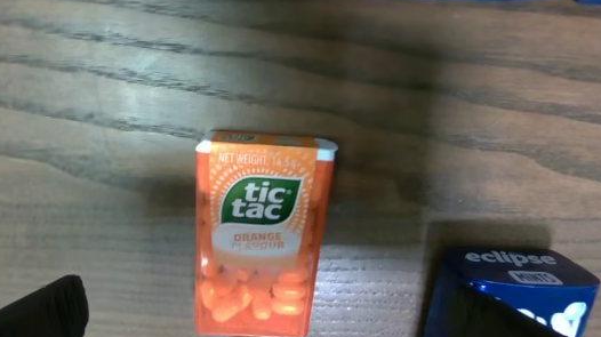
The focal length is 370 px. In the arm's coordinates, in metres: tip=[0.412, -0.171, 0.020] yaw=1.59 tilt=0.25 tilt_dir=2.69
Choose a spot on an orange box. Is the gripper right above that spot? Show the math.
Orange box: pixel (264, 249)
Spot straight below the gripper: (255, 269)
Offset right in the image ≈ 0.003 m
Offset up in the image ≈ 0.007 m
Image right, in the arm's axes = (cos(yaw), sin(yaw)) = (cos(1.59), sin(1.59)) = (-0.019, 1.000)
Image up, in the arm's axes = (-sin(yaw), cos(yaw)) = (-1.000, -0.019)
Move = offset right · image right + offset up · image up = 0.003 · (-0.019, 1.000) + 0.007 · (-1.000, -0.019) = (-0.007, 0.003) m
Goal = tip + move = (0.412, -0.171) + (-0.007, 0.003) = (0.405, -0.168) m
Distance to move = √((-0.007)² + 0.003²) = 0.008 m
Lined up (within 0.02 m)? 0.008 < 0.02, so yes
